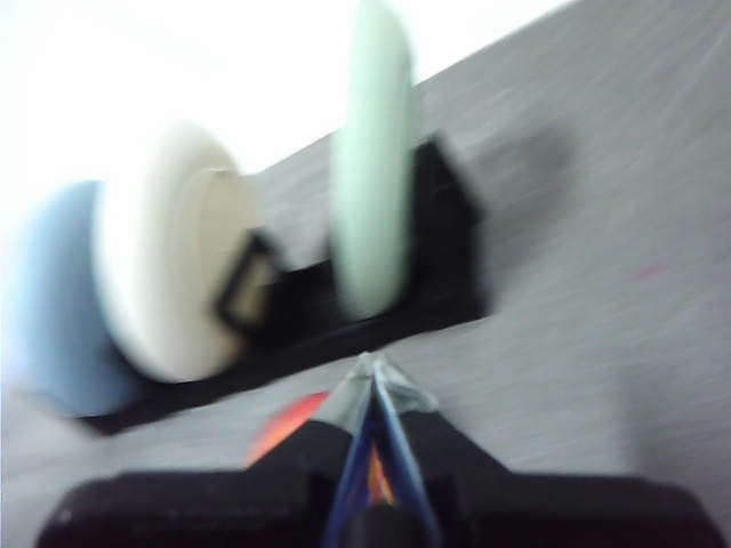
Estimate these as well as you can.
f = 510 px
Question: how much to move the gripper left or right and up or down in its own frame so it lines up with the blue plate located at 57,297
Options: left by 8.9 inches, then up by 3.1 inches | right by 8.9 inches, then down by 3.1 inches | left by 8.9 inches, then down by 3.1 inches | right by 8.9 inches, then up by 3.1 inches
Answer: left by 8.9 inches, then down by 3.1 inches

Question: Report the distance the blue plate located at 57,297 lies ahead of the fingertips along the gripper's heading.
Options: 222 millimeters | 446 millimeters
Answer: 222 millimeters

